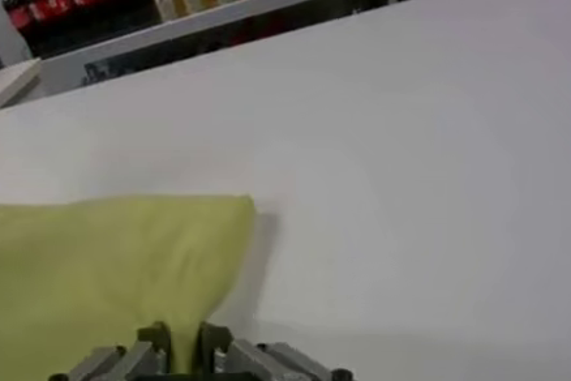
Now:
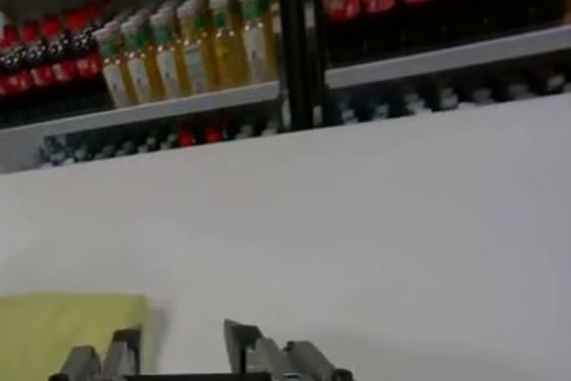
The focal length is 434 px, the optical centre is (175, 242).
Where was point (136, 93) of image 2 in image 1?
[183, 2]
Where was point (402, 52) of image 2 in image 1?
out of view
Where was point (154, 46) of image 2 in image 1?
out of view
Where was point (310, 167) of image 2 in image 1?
[415, 38]
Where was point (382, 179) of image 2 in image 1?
[512, 36]
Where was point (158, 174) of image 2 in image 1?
[232, 69]
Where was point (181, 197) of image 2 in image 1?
[265, 88]
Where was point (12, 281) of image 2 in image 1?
[96, 187]
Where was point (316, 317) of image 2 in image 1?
[456, 184]
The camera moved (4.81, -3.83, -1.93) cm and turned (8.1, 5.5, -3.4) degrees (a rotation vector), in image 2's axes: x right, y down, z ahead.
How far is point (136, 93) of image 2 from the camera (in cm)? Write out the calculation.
Same point in image 1: (183, 2)
Lens distortion: small
Corrected for the turn = (183, 2) rotated by (-8.1, -5.5, 3.4) degrees = (154, 76)
Parallax in x = 154 - 136 = 18 px
Pixels from centre = 154 - 175 = -21 px
Depth = (focal length * move right - pixels from centre * move ahead) / parallax = (434 * 4.81 - (-21) * (-1.93)) / 18 = (2087.54 - 40.53) / 18 = 2047.01 / 18 = 113.7 cm
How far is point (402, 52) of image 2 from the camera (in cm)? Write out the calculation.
Same point in image 1: out of view, so can't triangulate
Depth by eye ~ 90.2 cm
